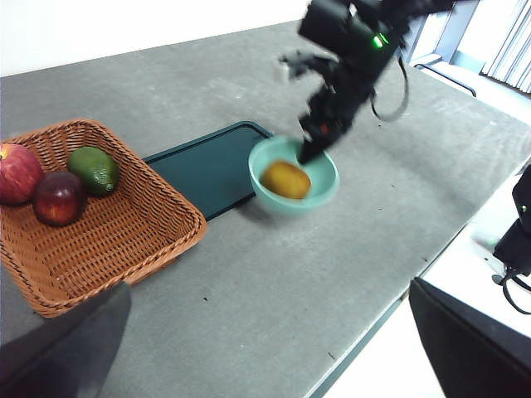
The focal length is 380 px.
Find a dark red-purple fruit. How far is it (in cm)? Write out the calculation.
Pixel: (57, 197)
Opposite edges: (59, 172), (59, 226)
Size in the image = 226 − 172 = 54 px
Real size ≈ 6.7 cm
Depth = focal length × real size / size in the image = 380 × 6.7 / 54 = 47.1 cm
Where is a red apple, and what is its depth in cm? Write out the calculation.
Pixel: (17, 172)
Opposite edges: (22, 146), (22, 204)
Size in the image = 204 − 146 = 58 px
Real size ≈ 7.3 cm
Depth = focal length × real size / size in the image = 380 × 7.3 / 58 = 47.8 cm
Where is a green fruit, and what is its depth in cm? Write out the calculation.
Pixel: (94, 169)
Opposite edges: (77, 148), (113, 190)
Size in the image = √((113 − 77)² + (190 − 148)²) = 55 px
Real size ≈ 7.5 cm
Depth = focal length × real size / size in the image = 380 × 7.5 / 55 = 51.8 cm
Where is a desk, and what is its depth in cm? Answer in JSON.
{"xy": [274, 274], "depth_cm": 48.9}
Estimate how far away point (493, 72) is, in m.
3.116
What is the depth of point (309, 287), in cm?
48.4
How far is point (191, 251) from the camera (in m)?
0.495
